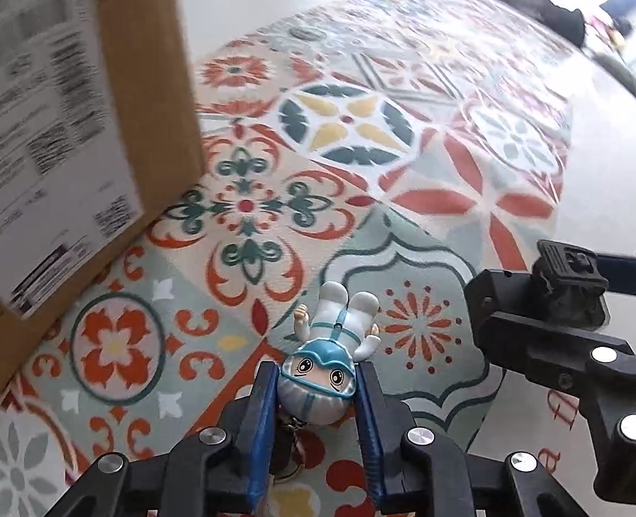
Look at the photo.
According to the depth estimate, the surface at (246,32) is 0.268 metres from the camera.
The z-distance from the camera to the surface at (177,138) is 0.136 metres.
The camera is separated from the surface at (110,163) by 0.111 metres.
